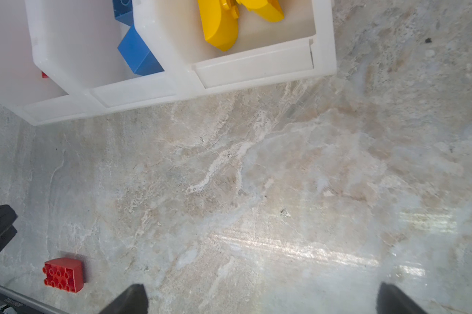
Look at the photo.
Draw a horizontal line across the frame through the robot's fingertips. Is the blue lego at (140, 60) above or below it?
above

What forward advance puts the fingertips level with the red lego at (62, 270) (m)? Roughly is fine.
approx. 0.17 m

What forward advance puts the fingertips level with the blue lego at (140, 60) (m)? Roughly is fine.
approx. 0.18 m

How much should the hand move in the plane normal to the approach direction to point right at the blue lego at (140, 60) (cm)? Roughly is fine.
left by 11 cm and up by 6 cm

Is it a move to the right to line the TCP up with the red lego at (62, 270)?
no

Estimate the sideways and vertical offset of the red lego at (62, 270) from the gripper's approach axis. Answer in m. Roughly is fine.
left by 0.26 m and down by 0.19 m

